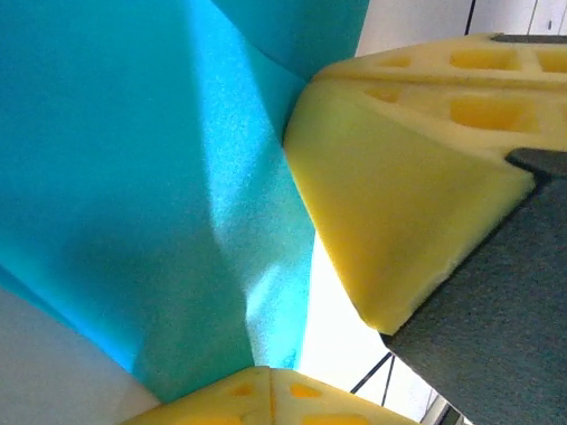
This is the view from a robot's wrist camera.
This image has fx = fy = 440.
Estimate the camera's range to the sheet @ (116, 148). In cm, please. 5.3
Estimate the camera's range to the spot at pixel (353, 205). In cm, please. 6.8
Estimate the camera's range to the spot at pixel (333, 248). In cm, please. 7.3
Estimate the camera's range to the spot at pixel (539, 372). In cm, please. 6.3
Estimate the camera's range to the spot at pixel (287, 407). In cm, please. 7.2
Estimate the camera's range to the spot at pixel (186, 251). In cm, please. 6.8
